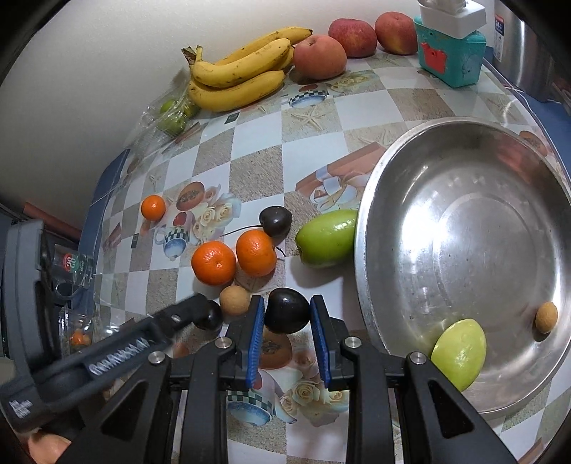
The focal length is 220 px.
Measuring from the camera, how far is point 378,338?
0.108 metres

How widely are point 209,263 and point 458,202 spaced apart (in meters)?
0.214

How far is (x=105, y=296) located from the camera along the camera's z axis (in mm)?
303

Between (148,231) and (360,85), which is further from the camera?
(148,231)

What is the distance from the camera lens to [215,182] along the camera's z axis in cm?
24.4

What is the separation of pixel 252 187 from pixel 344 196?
0.096 m

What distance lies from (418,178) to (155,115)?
527mm

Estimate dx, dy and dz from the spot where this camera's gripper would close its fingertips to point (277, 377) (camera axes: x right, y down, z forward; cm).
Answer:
(-0.6, 7.0, 2.6)

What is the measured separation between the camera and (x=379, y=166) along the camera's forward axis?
138mm

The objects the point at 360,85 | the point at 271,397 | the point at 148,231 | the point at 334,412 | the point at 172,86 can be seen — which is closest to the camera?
the point at 334,412

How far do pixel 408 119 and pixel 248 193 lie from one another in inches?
7.31

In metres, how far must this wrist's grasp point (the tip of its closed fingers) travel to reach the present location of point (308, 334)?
0.046

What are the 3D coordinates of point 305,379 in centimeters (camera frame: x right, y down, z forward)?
(1.6, 10.4, 14.6)

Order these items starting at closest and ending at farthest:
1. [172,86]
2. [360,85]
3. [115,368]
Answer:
[115,368] → [360,85] → [172,86]

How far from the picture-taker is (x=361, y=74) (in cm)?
21.2

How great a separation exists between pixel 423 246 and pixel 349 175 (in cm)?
8.7

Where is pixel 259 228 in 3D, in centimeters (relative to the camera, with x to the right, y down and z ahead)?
(-2.3, -1.6, 20.2)

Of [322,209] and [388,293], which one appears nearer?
[388,293]

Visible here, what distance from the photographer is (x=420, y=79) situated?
6.92 inches

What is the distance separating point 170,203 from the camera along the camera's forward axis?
10.84 inches

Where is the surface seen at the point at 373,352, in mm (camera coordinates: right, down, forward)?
(33, 39, 69)

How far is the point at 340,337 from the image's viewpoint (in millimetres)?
83

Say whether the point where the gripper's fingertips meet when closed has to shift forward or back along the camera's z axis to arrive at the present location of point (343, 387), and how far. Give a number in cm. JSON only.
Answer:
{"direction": "back", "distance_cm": 6.5}

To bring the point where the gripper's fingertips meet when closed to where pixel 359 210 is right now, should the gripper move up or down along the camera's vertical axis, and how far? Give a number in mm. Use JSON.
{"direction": "up", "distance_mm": 59}

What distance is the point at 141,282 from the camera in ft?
0.849

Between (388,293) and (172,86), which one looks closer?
(388,293)

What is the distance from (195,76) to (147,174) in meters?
0.193
